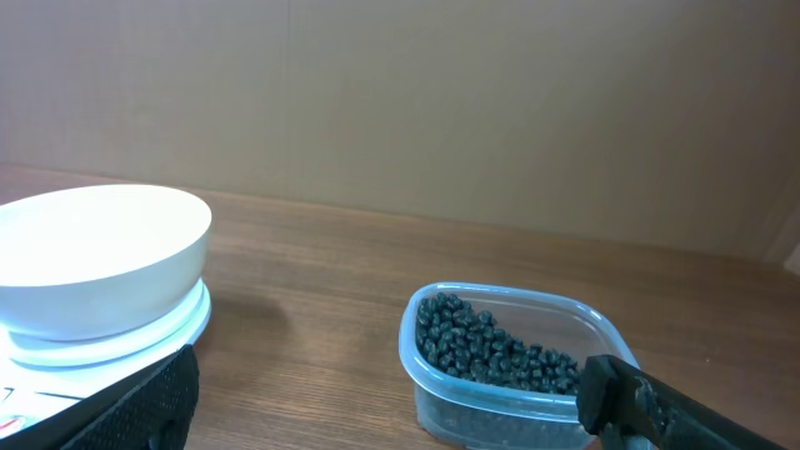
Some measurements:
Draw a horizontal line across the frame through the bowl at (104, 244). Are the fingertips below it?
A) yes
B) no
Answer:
A
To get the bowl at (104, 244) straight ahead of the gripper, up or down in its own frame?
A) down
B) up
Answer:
A
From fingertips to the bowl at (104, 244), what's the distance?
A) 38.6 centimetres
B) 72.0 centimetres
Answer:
A
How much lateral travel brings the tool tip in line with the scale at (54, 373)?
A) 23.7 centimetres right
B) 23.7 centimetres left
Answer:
B
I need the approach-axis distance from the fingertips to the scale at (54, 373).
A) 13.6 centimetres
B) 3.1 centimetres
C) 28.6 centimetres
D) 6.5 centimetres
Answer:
A
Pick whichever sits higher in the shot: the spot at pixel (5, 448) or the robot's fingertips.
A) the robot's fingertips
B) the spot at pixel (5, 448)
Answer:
A
